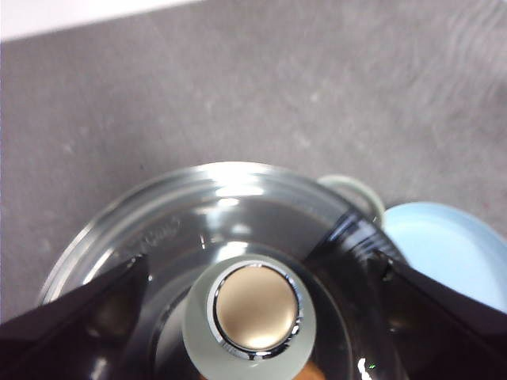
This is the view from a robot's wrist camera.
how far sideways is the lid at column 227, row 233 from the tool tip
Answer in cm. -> My estimate is 2.5 centimetres to the left.
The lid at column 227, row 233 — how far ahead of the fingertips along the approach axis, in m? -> About 0.142 metres, forward only.
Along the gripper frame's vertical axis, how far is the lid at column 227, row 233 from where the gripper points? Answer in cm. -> Move 6.1 centimetres down.
